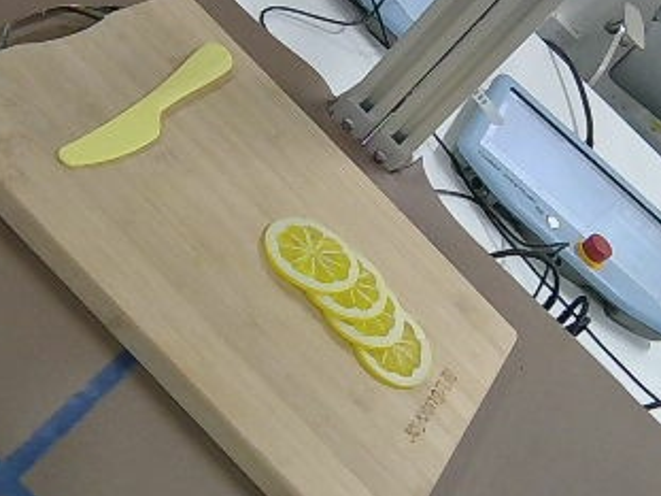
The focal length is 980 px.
Looking through the camera, point <298, 173> is about 24.5 inches away.
Looking through the camera, point <262, 218> is about 22.7 inches away.
Looking through the camera, point <487, 377> is about 24.2 inches away.
